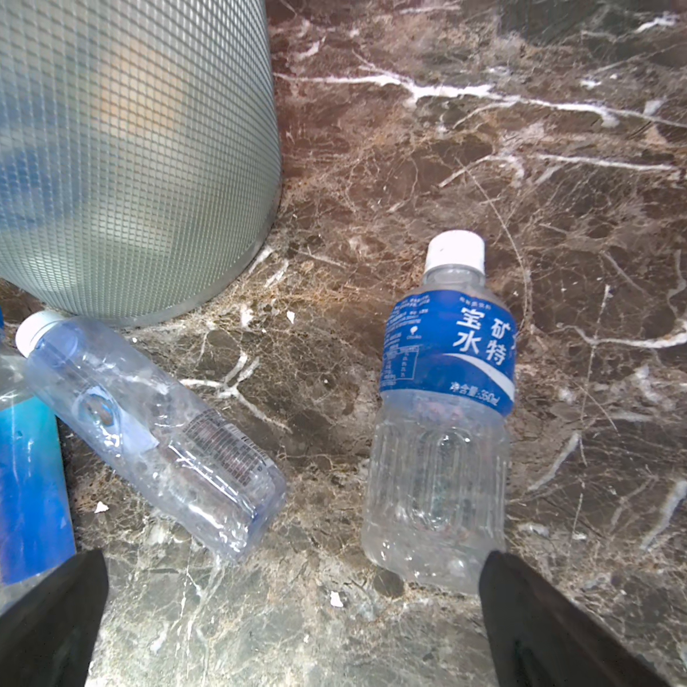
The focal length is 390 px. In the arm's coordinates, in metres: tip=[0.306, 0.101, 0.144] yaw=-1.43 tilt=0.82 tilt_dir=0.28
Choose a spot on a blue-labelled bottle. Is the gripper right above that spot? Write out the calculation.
Blue-labelled bottle: pixel (189, 461)
Going straight down, the gripper lands at: (320, 534)
Error right in the image ~ -0.059 m
Error up in the image ~ 0.034 m
Image right, in the arm's axes = (cos(yaw), sin(yaw)) = (cos(-1.43), sin(-1.43)) = (0.140, -0.990)
Image up, in the arm's axes = (-sin(yaw), cos(yaw)) = (0.990, 0.140)
Move = error right * image right + error up * image up = -0.059 * (0.140, -0.990) + 0.034 * (0.990, 0.140) = (0.025, 0.063) m
New position = tip + move = (0.306, 0.101) + (0.025, 0.063) = (0.331, 0.164) m
Length of the move = sqrt(0.025**2 + 0.063**2) = 0.068 m
Lined up (within 0.02 m)? 0.068 >= 0.02, so no
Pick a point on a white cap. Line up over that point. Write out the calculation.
White cap: pixel (457, 247)
Going straight down, the gripper lands at: (320, 534)
Error right in the image ~ 0.080 m
Error up in the image ~ 0.136 m
Image right, in the arm's axes = (cos(yaw), sin(yaw)) = (cos(-1.43), sin(-1.43)) = (0.140, -0.990)
Image up, in the arm's axes = (-sin(yaw), cos(yaw)) = (0.990, 0.140)
Move = error right * image right + error up * image up = 0.080 * (0.140, -0.990) + 0.136 * (0.990, 0.140) = (0.146, -0.060) m
New position = tip + move = (0.306, 0.101) + (0.146, -0.060) = (0.452, 0.041) m
Length of the move = sqrt(0.146**2 + (-0.060)**2) = 0.158 m
Already lined up (within 0.02 m)? 0.158 >= 0.02, so no
